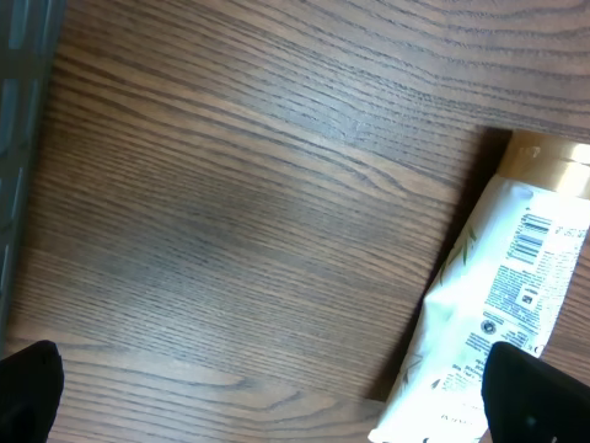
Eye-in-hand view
Please tell me the depth of pixel column 212, row 382 as seen from the camera.
(A) 131 mm (B) 261 mm (C) 66 mm (D) 33 mm
(B)
How much distance lies between pixel column 103, row 254 and pixel column 130, row 49, point to point?
(A) 30 mm (B) 58 mm (C) 114 mm
(C)
How far is pixel column 398, row 52 from me, looking through this camera?
(A) 220 mm (B) 99 mm (C) 328 mm (D) 148 mm
(A)
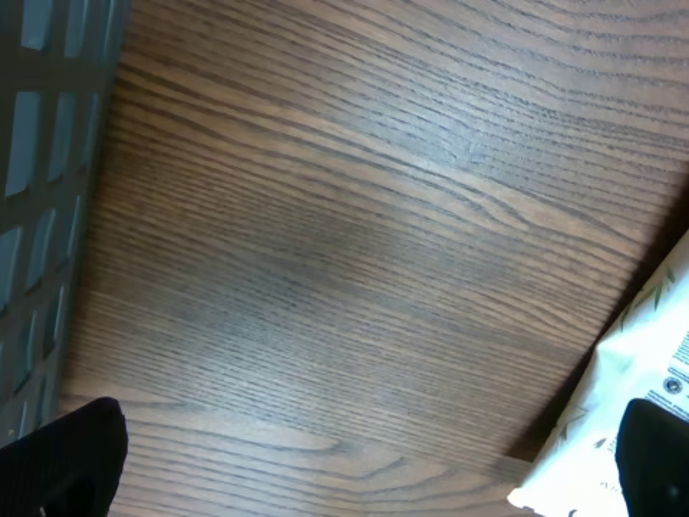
Please tell me the depth of pixel column 406, row 493 as seen from the camera.
(A) 279 mm (B) 192 mm
(A)
How much distance lies between pixel column 662, row 246 and pixel column 406, row 493, point to point?
(A) 378 mm (B) 203 mm (C) 58 mm (D) 109 mm
(B)
How far is pixel column 592, row 481 from me, looking through this camera?
(A) 244 mm (B) 387 mm
(A)
